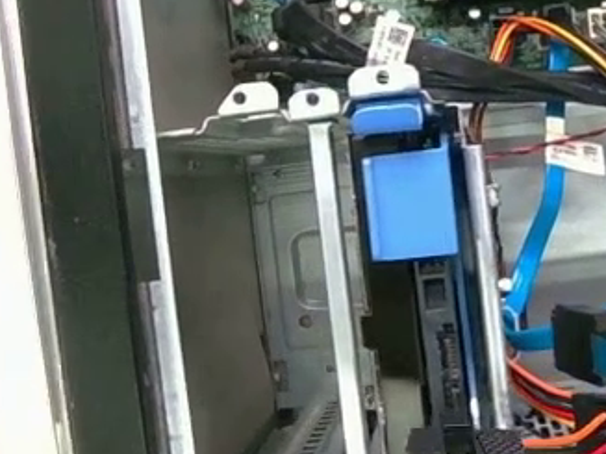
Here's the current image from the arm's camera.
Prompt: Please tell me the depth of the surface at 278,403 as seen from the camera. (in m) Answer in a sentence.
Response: The surface at 278,403 sits 0.350 metres from the camera.

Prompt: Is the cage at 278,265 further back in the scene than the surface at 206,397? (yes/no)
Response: Yes.

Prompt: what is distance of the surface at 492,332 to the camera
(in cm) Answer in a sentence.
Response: The camera sees the surface at 492,332 at a depth of 18.9 centimetres.

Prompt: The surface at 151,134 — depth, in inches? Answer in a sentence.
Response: The surface at 151,134 appears at a camera distance of 7.2 inches.

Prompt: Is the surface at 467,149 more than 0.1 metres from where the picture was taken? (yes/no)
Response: Yes.

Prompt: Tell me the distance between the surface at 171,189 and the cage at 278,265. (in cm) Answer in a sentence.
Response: Measured point to point, the surface at 171,189 and the cage at 278,265 are 11.0 centimetres apart.

